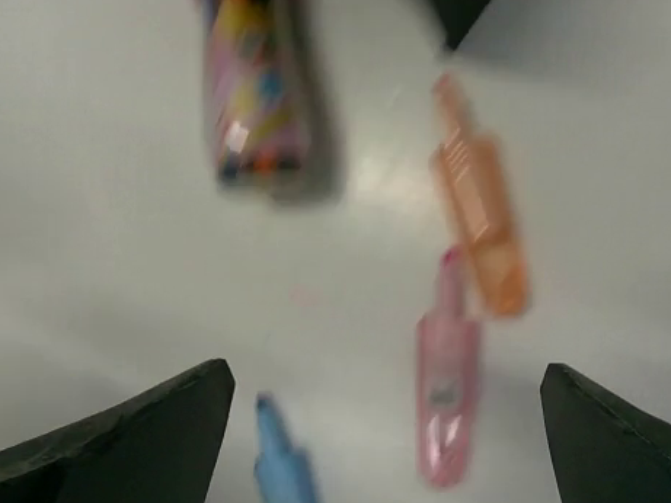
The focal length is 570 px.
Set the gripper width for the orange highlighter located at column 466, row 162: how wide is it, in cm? About 3 cm, judging by the image.
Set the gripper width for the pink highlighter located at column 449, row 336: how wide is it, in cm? About 3 cm, judging by the image.
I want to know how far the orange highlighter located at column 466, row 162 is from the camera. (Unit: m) It's 0.26 m away.
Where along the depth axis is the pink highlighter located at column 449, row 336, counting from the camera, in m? Depth: 0.27 m.
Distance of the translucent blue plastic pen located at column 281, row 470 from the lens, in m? Approximately 0.29 m.
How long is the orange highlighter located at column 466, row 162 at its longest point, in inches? 5 in.
